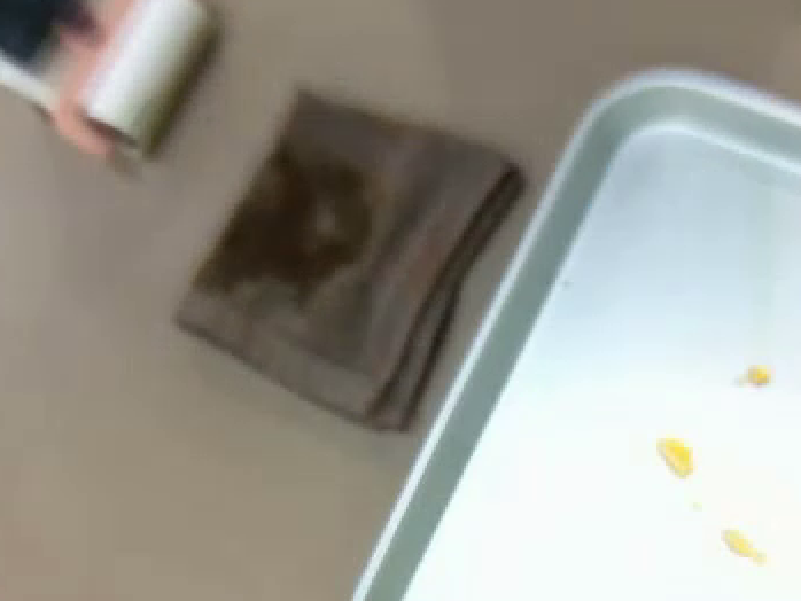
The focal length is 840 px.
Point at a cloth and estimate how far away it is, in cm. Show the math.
Location: (331, 278)
Opposite edges: (285, 384), (407, 125)
Apparent span = sqrt((407 - 285)**2 + (384 - 125)**2) = 286 px
Real span ~ 16.0 cm
Distance = focal length * real span / apparent span = 840 * 16.0 / 286 = 47.0 cm
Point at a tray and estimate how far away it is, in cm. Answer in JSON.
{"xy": [717, 232], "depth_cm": 40.3}
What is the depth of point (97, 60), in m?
0.480
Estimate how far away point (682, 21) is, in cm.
43.2
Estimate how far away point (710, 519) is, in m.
0.379
